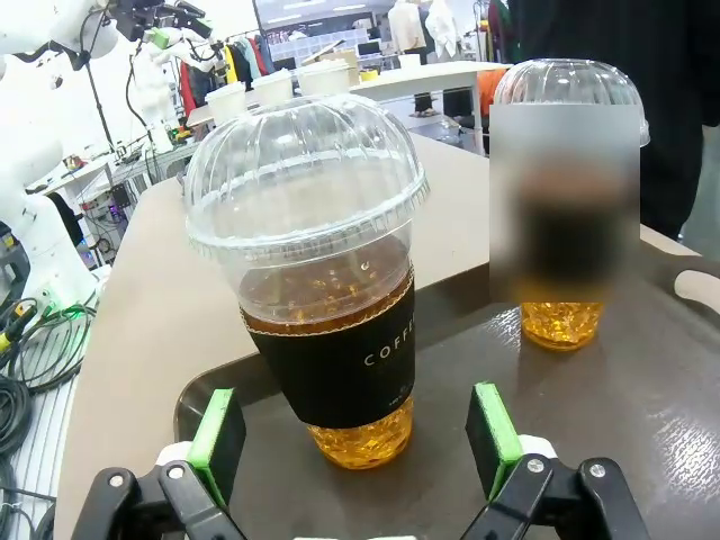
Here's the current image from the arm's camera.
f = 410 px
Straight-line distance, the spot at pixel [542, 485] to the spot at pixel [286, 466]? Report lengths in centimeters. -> Approximately 17.1 cm.
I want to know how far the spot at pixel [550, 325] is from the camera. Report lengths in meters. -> Approximately 0.243 m.
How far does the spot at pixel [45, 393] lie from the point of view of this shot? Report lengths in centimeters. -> Approximately 52.5 cm.
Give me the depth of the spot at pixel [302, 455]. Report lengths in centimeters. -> Approximately 22.2 cm.
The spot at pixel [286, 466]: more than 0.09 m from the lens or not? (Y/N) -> Y.
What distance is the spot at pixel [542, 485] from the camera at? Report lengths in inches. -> Approximately 3.2 in.
